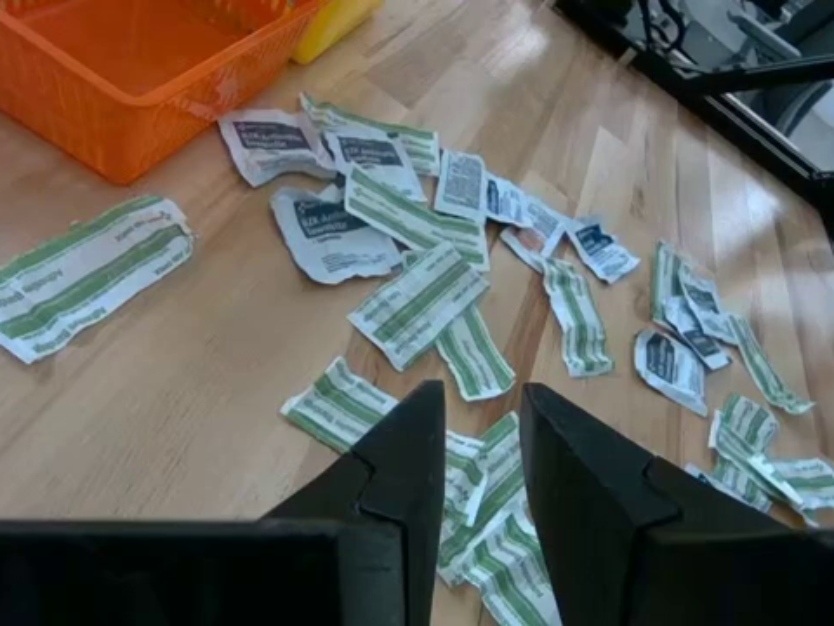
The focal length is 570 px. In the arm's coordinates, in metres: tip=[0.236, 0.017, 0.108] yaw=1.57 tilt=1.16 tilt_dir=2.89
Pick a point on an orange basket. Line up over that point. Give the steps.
Orange basket: pixel (54, 53)
Where the gripper would land: (300, 579)
Error right in the image ≈ -0.123 m
Error up in the image ≈ 0.122 m
Image right, in the arm's axes = (cos(yaw), sin(yaw)) = (cos(1.57), sin(1.57)) = (0.001, 1.000)
Image up, in the arm's axes = (-sin(yaw), cos(yaw)) = (-1.000, 0.001)
Move = error right · image right + error up · image up = -0.123 · (0.001, 1.000) + 0.122 · (-1.000, 0.001) = (-0.122, -0.123) m
New position = tip + move = (0.236, 0.017) + (-0.122, -0.123) = (0.114, -0.106) m
Length of the move = √((-0.122)² + (-0.123)²) = 0.173 m
Lined up to begin with (within 0.02 m)? 0.173 ≥ 0.02, so no
